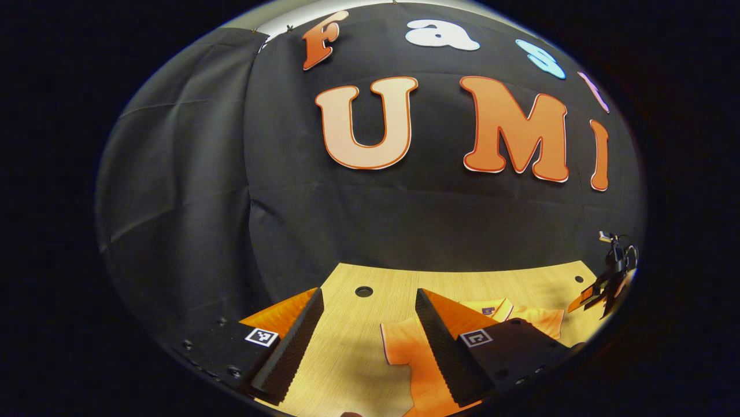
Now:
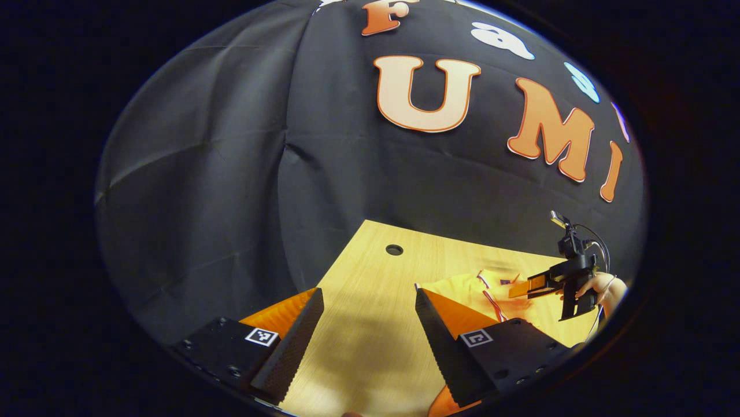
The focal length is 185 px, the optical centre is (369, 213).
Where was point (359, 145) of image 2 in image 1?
[315, 192]
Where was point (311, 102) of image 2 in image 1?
[265, 156]
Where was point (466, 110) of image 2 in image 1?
[410, 136]
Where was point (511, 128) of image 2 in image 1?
[465, 143]
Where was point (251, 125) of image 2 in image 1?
[215, 186]
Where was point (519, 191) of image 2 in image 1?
[492, 211]
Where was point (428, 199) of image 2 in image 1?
[393, 237]
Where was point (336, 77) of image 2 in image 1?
[283, 127]
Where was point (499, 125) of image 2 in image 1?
[450, 143]
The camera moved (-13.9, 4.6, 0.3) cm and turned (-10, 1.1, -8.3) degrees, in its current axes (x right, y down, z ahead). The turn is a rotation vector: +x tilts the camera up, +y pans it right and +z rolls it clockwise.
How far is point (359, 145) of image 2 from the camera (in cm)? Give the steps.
Match in image 1: (315, 192)
Lens distortion: too large to triangulate
Depth ≈ 56.8 cm
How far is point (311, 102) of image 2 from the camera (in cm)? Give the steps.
Match in image 1: (265, 156)
Lens distortion: too large to triangulate
Depth ≈ 48.1 cm
